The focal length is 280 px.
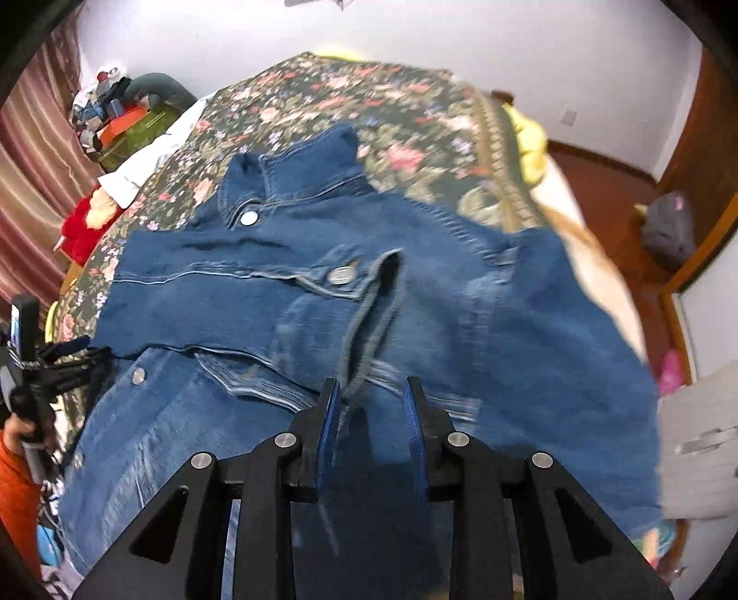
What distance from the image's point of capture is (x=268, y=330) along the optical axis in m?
0.19

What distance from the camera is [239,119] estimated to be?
48.9 cm

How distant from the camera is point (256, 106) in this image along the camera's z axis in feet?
1.62

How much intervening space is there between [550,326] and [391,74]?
0.63m

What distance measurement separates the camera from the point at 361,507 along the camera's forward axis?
0.11 meters

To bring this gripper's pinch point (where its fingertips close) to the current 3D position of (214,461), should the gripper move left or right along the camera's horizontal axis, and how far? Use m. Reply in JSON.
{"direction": "left", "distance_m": 0.045}

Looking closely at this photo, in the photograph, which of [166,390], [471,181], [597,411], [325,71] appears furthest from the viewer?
[325,71]

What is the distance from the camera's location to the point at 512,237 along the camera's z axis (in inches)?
6.86

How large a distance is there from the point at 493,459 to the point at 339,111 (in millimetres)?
433

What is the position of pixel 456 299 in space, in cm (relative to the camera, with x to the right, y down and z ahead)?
(4.7, -0.6, 15.4)

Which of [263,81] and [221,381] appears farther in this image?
[263,81]

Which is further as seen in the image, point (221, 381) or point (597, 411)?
point (221, 381)

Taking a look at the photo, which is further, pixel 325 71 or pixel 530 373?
pixel 325 71

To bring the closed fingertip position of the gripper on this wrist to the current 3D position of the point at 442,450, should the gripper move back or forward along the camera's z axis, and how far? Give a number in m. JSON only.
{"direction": "back", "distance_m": 0.056}

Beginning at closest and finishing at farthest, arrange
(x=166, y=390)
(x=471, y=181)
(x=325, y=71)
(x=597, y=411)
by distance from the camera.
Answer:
(x=597, y=411) < (x=166, y=390) < (x=471, y=181) < (x=325, y=71)

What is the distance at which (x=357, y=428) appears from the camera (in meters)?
0.14

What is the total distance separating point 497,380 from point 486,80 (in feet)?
5.16

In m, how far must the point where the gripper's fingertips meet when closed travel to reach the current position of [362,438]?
0.03

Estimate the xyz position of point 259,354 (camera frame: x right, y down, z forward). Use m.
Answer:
(-0.075, 0.029, 0.178)

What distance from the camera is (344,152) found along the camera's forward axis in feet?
0.85

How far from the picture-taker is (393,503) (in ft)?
0.36

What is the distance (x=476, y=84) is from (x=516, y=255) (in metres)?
1.49

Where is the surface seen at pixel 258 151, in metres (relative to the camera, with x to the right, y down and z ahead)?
(-0.166, -0.234, 0.346)

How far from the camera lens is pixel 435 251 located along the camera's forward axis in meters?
0.19

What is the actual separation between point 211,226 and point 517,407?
0.37 metres

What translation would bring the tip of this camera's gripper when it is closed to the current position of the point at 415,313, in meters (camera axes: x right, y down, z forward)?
(0.026, -0.035, 0.045)

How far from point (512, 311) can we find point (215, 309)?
0.22 meters
